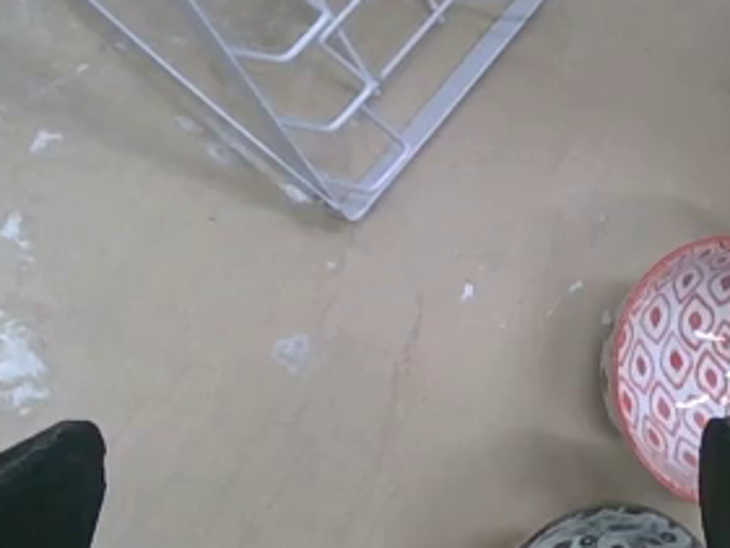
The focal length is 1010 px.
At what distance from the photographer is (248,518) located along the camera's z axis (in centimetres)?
42.8

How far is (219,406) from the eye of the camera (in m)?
0.43

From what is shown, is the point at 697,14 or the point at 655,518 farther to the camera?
the point at 697,14

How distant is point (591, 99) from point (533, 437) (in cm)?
16.6

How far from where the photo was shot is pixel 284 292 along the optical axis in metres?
0.44

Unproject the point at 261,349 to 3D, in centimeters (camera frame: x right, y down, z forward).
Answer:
(-4.3, 3.2, 43.6)

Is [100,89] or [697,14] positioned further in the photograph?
[697,14]

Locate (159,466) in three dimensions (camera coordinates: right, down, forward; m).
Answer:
(-0.083, 0.079, 0.422)

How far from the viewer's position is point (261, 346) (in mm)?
436

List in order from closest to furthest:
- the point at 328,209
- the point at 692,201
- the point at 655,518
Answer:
the point at 655,518 → the point at 328,209 → the point at 692,201

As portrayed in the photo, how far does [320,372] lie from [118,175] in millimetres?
118

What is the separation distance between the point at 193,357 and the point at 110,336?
0.03 metres

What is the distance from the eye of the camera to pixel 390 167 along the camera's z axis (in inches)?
17.66

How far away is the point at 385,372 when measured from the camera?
44.9 cm

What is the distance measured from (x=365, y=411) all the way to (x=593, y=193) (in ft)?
0.50

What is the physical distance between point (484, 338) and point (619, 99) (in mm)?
139

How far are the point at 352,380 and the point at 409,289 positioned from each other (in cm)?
4.8

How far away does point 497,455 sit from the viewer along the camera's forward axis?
1.502ft

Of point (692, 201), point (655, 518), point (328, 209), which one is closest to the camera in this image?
point (655, 518)

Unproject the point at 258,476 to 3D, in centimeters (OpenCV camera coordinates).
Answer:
(-4.4, 8.5, 43.1)

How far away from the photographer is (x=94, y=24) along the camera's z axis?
432 mm

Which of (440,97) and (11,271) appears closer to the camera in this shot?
(11,271)

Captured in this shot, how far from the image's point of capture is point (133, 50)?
0.43 meters
